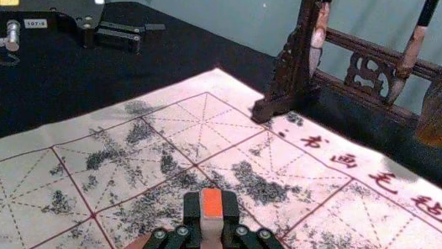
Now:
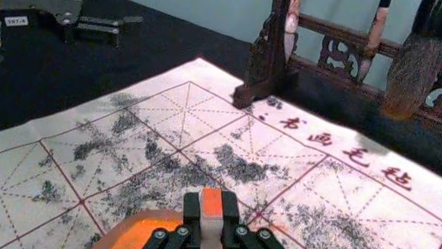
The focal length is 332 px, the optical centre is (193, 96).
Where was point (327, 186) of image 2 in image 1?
[353, 212]
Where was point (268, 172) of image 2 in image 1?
[289, 193]
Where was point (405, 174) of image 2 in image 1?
[437, 204]
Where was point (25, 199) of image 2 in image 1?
[35, 209]
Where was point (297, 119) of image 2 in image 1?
[319, 138]
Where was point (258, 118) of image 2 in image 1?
[278, 134]
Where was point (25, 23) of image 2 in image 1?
[44, 25]
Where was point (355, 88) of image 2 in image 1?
[384, 109]
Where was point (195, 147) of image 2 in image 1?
[212, 162]
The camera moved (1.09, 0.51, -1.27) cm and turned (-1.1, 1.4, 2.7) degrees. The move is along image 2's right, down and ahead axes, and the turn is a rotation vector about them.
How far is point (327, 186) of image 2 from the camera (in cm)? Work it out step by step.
In image 1: (353, 212)
Lens distortion: small
With the camera's turn undone = (353, 212) rotated by (1.1, -1.4, -2.7) degrees = (347, 196)
Parallax in x = 347 - 327 = 20 px
Pixels from centre = 347 - 193 = 154 px
Depth = (focal length * move right - pixels from centre * move ahead) / parallax = (332 * 1.09 - 154 * (-1.27)) / 20 = (361.88 - (-195.58)) / 20 = 557.46 / 20 = 27.9 cm
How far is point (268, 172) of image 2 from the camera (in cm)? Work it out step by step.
In image 1: (289, 193)
Lens distortion: small
With the camera's turn undone = (289, 193) rotated by (1.1, -1.4, -2.7) degrees = (284, 181)
Parallax in x = 284 - 268 = 16 px
Pixels from centre = 284 - 193 = 91 px
Depth = (focal length * move right - pixels from centre * move ahead) / parallax = (332 * 1.09 - 91 * (-1.27)) / 16 = (361.88 - (-115.57)) / 16 = 477.45 / 16 = 29.8 cm
